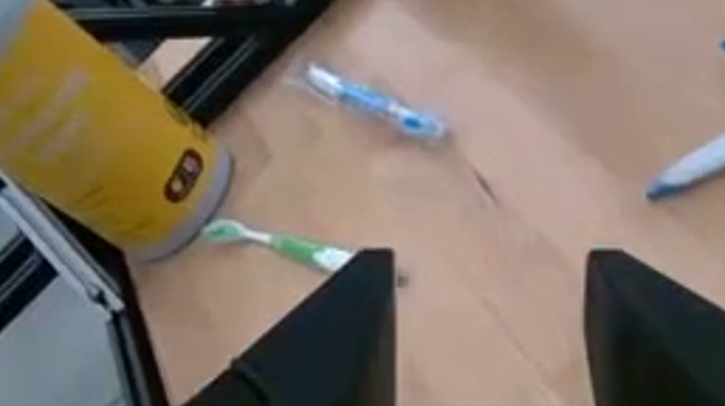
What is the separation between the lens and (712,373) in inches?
2.90

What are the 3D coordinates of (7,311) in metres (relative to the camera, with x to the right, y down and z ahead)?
(-0.290, 0.087, 0.777)

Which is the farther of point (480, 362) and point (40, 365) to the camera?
point (40, 365)

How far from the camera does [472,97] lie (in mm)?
561

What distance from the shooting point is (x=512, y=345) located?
1.448 feet

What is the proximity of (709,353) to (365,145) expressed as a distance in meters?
0.530

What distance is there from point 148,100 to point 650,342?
58.9cm

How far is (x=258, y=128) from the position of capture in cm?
70.2

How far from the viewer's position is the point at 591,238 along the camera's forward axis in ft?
1.462

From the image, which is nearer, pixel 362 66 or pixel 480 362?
pixel 480 362

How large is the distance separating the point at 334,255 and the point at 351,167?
7.3 centimetres

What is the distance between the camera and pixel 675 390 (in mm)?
78

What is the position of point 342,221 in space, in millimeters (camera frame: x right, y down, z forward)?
(-11, 10, 576)

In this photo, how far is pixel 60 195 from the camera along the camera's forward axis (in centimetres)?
63.6

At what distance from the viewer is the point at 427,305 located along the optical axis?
49.1 cm

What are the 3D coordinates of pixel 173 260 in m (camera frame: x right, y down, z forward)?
(-0.135, 0.040, 0.676)

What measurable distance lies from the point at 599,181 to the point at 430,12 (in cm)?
23.3

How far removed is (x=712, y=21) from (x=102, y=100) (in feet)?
1.255

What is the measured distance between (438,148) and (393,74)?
0.315 ft

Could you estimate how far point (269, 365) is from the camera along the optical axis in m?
0.076
